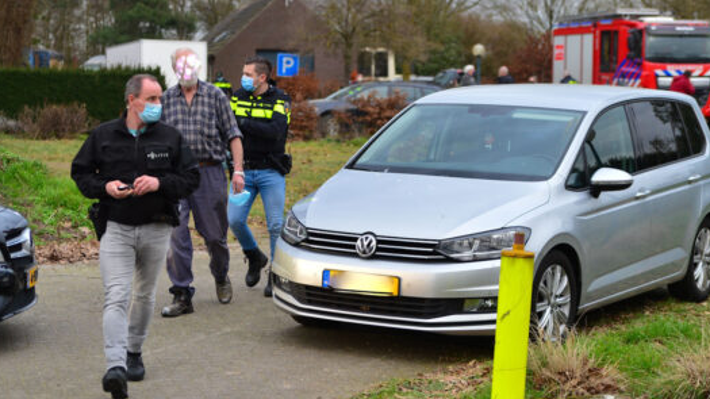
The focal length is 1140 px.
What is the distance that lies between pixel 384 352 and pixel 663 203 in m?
2.60

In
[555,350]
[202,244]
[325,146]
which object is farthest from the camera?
[325,146]

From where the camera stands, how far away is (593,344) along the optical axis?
6.49m

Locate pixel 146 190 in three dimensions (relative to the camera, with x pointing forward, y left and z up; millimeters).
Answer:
(5909, 1083, 49)

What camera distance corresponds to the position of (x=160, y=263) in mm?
6232

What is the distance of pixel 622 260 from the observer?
8062mm

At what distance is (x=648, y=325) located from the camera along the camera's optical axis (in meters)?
7.72

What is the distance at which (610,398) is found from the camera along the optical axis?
5636 mm

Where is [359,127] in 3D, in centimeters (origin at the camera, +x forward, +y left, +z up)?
(2733, -10, 172)

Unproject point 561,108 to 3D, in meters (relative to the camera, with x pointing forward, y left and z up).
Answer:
(8.23, -1.48, 0.65)

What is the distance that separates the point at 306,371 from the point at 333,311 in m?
0.45

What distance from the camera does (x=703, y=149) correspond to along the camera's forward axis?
31.3 ft

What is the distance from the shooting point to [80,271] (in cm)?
1035

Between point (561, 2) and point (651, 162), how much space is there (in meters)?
54.8

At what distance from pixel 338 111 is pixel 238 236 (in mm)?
18415

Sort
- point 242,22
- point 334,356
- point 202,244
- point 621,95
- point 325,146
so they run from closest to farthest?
point 334,356, point 621,95, point 202,244, point 325,146, point 242,22

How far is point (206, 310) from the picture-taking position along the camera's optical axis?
8681 mm

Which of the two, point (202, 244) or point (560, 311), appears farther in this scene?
point (202, 244)

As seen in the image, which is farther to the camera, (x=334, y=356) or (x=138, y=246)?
(x=334, y=356)

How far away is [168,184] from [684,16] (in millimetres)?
34563

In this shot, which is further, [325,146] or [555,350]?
[325,146]

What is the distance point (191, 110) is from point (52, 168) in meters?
10.5

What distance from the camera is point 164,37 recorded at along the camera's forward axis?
234 feet
